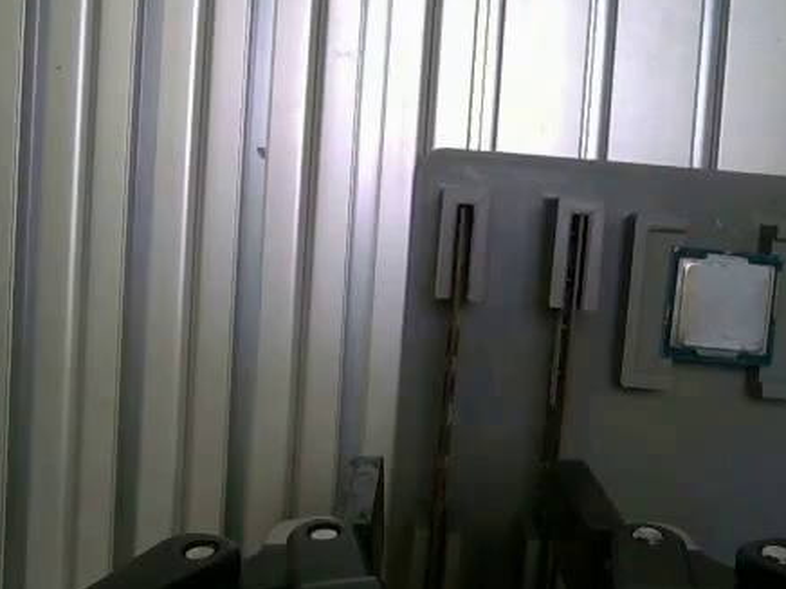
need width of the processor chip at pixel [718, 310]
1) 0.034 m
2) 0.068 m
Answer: 1
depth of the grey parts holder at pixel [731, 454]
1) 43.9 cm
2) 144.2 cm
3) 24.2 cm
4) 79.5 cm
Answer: 3
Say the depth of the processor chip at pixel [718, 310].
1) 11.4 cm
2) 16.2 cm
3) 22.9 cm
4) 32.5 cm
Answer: 3
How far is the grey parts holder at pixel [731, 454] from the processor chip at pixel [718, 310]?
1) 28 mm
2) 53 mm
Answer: 2
